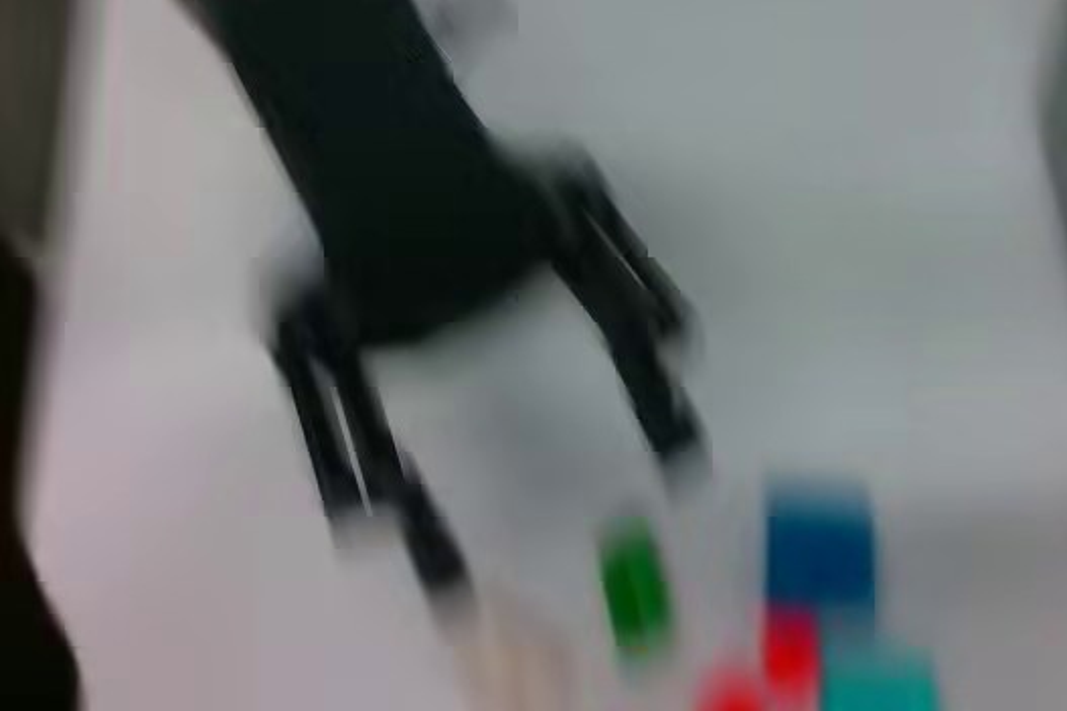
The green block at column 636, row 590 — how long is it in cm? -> 3.8 centimetres
